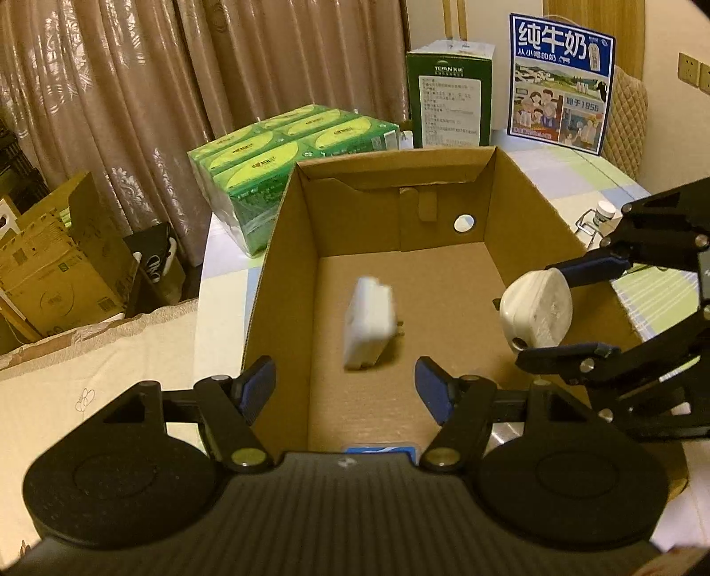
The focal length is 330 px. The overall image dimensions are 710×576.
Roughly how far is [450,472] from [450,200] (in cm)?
32.2

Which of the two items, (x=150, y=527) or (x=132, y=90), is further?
(x=132, y=90)

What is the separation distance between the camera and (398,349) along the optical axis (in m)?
0.298

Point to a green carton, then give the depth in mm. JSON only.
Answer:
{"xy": [448, 93], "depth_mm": 414}

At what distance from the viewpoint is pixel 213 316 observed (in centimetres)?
35.8

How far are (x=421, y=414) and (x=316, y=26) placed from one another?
1.374 meters

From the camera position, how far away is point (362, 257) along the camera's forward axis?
39.0cm

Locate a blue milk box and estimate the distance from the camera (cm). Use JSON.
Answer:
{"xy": [559, 80], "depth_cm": 47.0}

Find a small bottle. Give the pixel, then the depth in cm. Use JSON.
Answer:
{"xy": [604, 213], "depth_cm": 36.3}

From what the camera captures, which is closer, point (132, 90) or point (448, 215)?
point (448, 215)

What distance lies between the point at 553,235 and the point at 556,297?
8.5 cm

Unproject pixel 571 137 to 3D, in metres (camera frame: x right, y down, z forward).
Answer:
(0.478, -0.310, 0.540)

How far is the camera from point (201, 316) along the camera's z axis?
360mm

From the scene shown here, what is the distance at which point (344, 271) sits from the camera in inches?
14.85

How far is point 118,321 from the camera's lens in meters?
0.755

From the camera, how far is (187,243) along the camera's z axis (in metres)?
1.514

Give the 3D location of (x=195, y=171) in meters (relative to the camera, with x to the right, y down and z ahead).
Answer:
(-0.248, -0.180, 0.482)

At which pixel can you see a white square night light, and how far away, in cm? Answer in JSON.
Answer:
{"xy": [371, 324], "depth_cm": 26.3}

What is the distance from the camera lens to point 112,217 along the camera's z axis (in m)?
1.302

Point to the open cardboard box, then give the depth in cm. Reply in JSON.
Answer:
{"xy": [289, 266], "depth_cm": 26.1}

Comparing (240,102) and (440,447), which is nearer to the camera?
(440,447)

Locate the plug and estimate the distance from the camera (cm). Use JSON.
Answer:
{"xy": [537, 310], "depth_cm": 15.0}

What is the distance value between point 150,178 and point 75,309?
78.3cm
